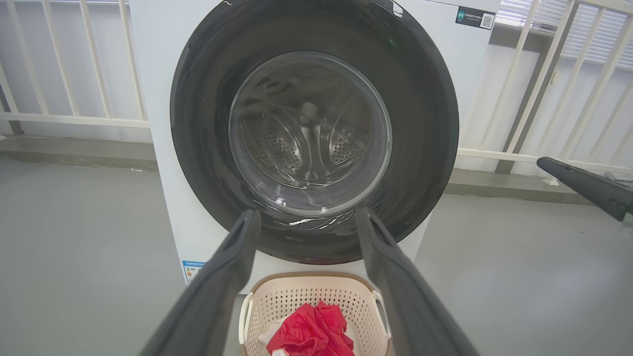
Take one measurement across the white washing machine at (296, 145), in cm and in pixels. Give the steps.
Physical span: about 52.9 cm
Edges: (154, 145), (456, 145)
Span in pixels = 456 - 154 = 302 px
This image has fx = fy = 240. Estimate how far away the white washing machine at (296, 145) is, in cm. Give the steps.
Depth = focal length * physical span / span in pixels = 240 * 52.9 / 302 = 42.0 cm
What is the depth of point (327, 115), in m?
0.471
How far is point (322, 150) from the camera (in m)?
0.514
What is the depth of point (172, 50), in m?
0.383
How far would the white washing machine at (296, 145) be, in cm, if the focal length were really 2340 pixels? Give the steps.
Depth = focal length * physical span / span in pixels = 2340 * 52.9 / 302 = 409.9 cm
